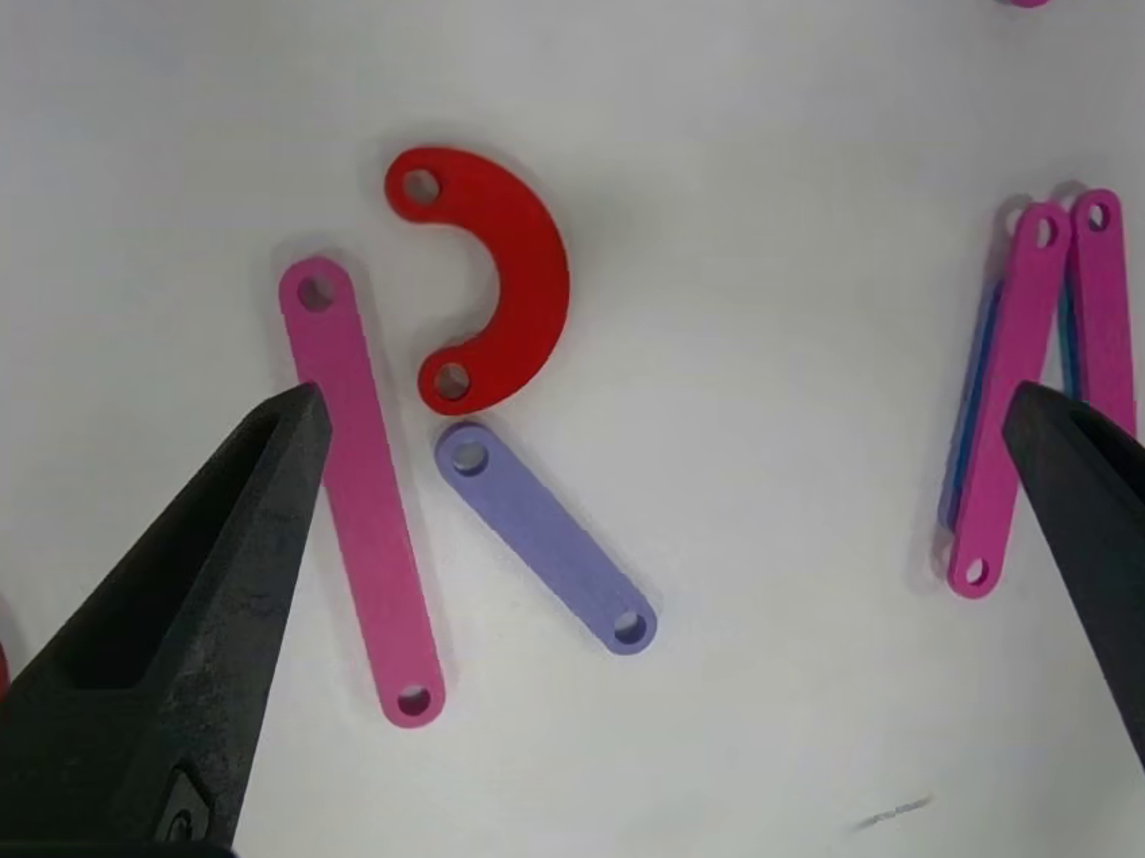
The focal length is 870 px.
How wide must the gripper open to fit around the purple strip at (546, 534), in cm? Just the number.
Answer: 1.9
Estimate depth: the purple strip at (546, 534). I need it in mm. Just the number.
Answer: 247
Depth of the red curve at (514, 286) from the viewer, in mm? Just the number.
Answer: 231
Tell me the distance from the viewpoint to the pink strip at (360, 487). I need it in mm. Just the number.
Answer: 228
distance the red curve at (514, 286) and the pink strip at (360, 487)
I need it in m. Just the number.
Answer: 0.067
